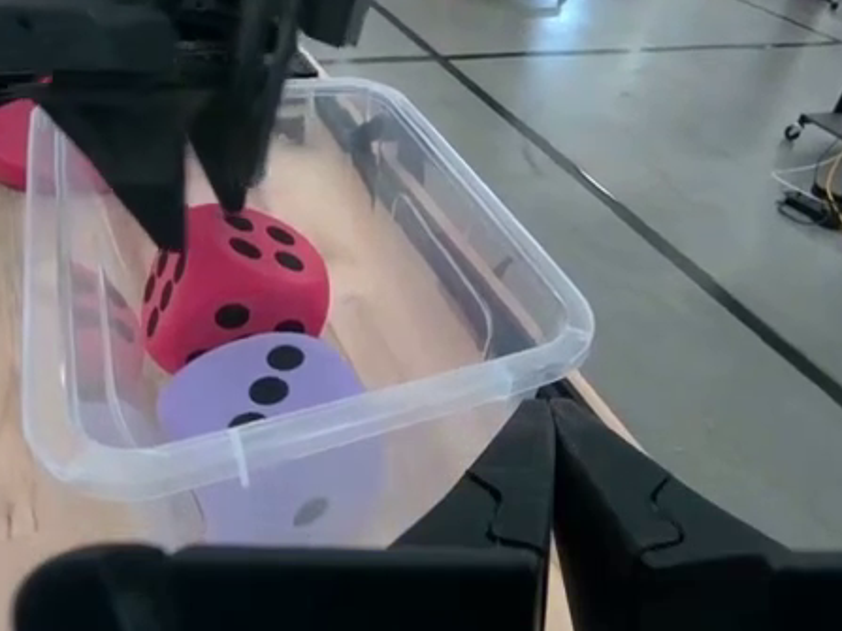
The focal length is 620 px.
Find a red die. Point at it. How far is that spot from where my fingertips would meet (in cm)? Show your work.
Where the fingertips would meet: pixel (551, 423), depth: about 10.9 cm
Red die: pixel (245, 287), depth: about 31.3 cm
Forward = object depth - fingertip depth = 31.3 - 10.9 = 20.4 cm
Right of the fingertips: about -13.6 cm
Down from the fingertips: about -3.5 cm
Total distance = sqrt(forward^2 + right^2 + down^2) = sqrt(20.4^2 + (-13.6)^2 + (-3.5)^2) = 24.8 cm
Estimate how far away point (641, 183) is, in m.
2.511
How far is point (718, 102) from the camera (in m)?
3.359
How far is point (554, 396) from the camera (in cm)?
39.8
